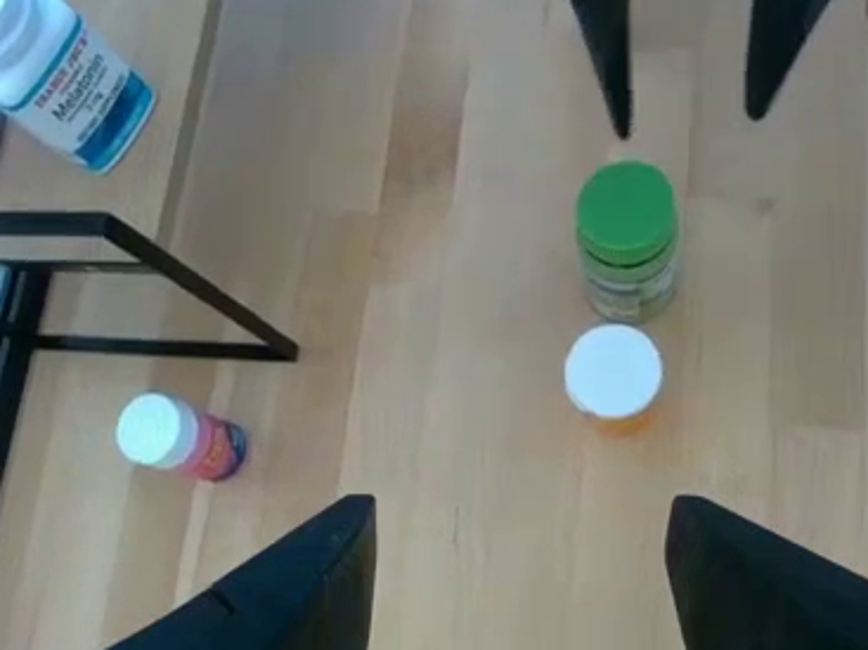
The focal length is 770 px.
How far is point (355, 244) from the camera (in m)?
0.482
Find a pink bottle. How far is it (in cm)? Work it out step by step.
Position in the image: (185, 440)
Endpoints: (174, 468), (190, 406)
Size in pixels = sqrt((190 - 174)**2 + (468 - 406)**2) = 64 px
Physical size ~ 3.4 cm
Distance from the camera = focal length * physical size / size in pixels = 770 * 3.4 / 64 = 40.9 cm
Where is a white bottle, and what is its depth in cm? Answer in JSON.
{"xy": [36, 60], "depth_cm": 29.7}
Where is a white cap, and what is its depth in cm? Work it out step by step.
Position in the image: (616, 374)
Endpoints: (566, 371), (661, 371)
Size in pixels = 661 - 566 = 95 px
Physical size ~ 4.4 cm
Distance from the camera = focal length * physical size / size in pixels = 770 * 4.4 / 95 = 35.7 cm
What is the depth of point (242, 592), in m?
0.076
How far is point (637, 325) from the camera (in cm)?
43.0
